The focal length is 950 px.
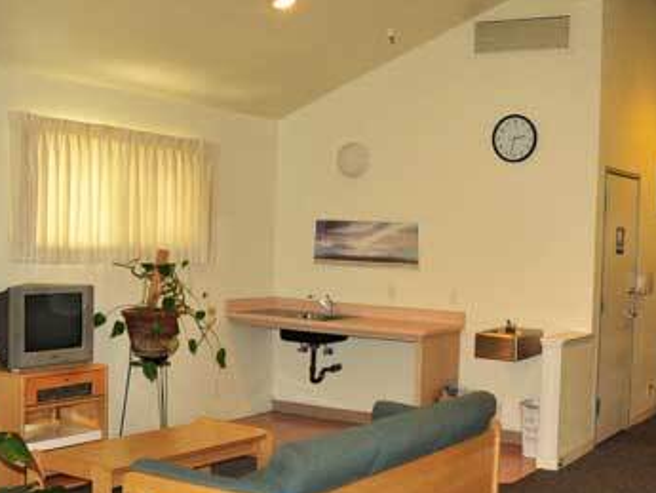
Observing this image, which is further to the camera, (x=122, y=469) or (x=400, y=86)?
(x=400, y=86)

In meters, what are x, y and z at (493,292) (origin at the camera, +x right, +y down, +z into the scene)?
(1.22, 0.34, 6.90)

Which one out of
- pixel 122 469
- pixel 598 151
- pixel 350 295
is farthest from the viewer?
pixel 350 295

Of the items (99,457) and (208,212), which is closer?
(99,457)

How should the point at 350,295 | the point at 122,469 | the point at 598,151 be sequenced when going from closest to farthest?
the point at 122,469 < the point at 598,151 < the point at 350,295

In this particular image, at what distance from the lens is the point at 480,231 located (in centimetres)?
697

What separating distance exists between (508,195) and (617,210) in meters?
0.82

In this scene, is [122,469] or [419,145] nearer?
[122,469]

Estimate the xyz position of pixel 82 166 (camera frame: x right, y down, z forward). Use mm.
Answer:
(-1544, -502, 6245)

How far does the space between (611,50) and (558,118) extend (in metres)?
0.61

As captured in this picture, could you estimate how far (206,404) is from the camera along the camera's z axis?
7.20 m

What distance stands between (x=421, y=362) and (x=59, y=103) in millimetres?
2874

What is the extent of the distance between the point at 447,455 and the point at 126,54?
3275mm

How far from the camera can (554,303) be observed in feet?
21.8

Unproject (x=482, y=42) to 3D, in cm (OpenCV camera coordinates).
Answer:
(113, -149, 696)

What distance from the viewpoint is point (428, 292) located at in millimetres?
7201

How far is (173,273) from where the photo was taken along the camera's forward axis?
6.63 m

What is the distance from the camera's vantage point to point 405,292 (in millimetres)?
7300

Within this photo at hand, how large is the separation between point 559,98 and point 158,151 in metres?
2.82

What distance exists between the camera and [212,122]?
728cm

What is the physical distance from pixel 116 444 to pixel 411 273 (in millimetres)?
3026

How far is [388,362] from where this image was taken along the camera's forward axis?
731 centimetres

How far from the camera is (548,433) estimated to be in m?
6.07
